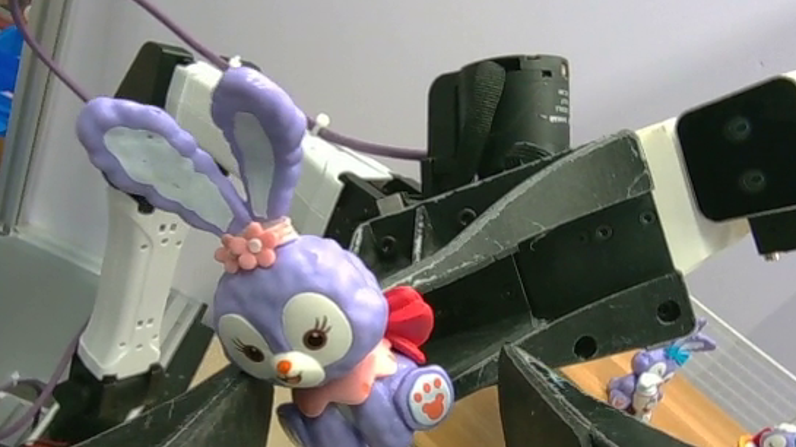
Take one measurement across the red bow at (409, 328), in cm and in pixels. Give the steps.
Physical size ≈ 1.6 cm
Edges: (408, 286), (410, 358)
Apparent size = √((410 − 408)² + (358 − 286)²) = 72 px
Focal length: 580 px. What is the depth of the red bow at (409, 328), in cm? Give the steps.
Depth = focal length × physical size / apparent size = 580 × 1.6 / 72 = 12.9 cm
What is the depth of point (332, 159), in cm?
34.3
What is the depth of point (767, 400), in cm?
56.3
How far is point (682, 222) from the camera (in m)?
0.20
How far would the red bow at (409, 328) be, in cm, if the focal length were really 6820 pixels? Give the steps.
Depth = focal length × physical size / apparent size = 6820 × 1.6 / 72 = 151.6 cm
